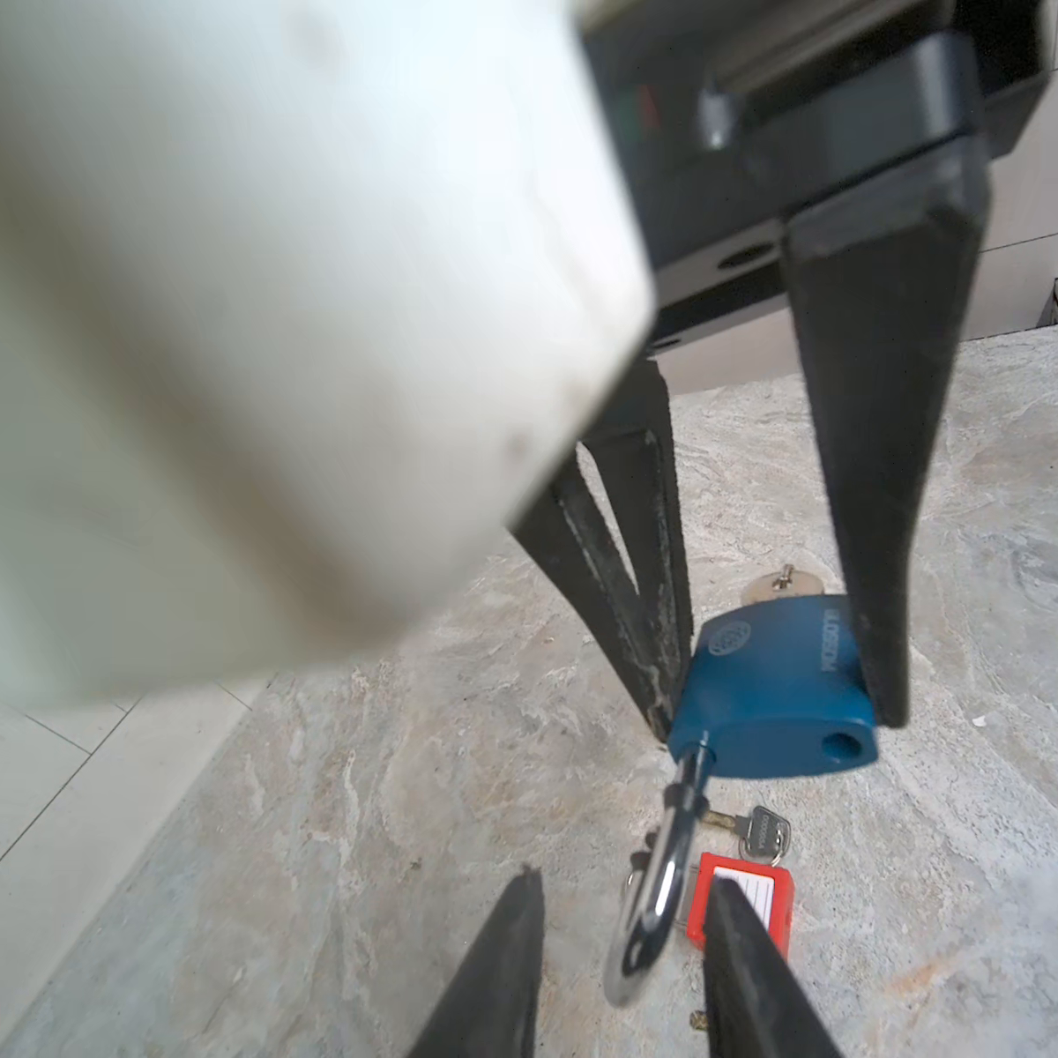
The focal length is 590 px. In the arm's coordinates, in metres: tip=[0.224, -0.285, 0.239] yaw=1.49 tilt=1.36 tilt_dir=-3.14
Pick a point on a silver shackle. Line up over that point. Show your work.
Silver shackle: pixel (671, 853)
Where the gripper would land: (623, 917)
Offset right in the image ~ 0.009 m
Offset up in the image ~ 0.009 m
Image right, in the arm's axes = (cos(yaw), sin(yaw)) = (cos(1.49), sin(1.49)) = (0.081, 0.997)
Image up, in the arm's axes = (-sin(yaw), cos(yaw)) = (-0.997, 0.081)
Move = offset right * image right + offset up * image up = 0.009 * (0.081, 0.997) + 0.009 * (-0.997, 0.081) = (-0.008, 0.010) m
Goal = tip + move = (0.224, -0.285) + (-0.008, 0.010) = (0.216, -0.275) m
Length of the move = sqrt((-0.008)**2 + 0.010**2) = 0.013 m
Lined up before moving (within 0.02 m)? 0.013 < 0.02, so yes
